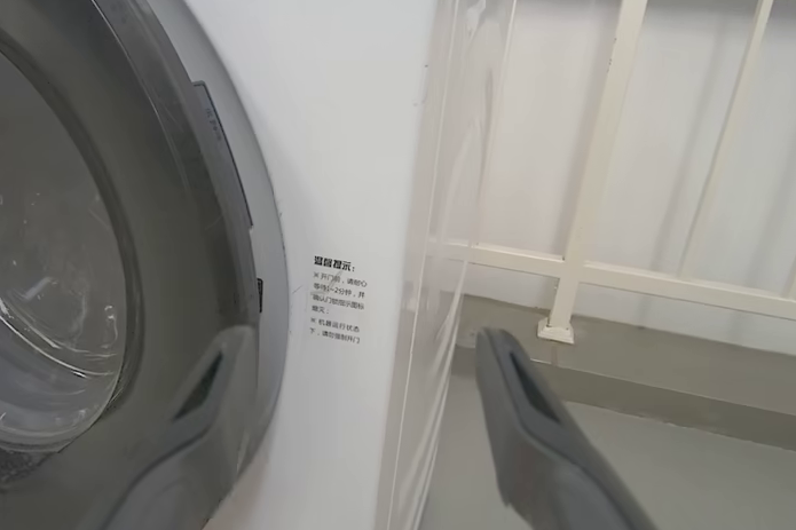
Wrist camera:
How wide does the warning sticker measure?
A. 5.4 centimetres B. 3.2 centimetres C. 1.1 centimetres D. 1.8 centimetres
B
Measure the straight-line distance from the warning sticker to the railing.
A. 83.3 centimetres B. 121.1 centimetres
A
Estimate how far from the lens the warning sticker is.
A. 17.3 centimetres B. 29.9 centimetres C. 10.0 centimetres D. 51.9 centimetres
B
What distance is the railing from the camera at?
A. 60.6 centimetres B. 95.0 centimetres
B
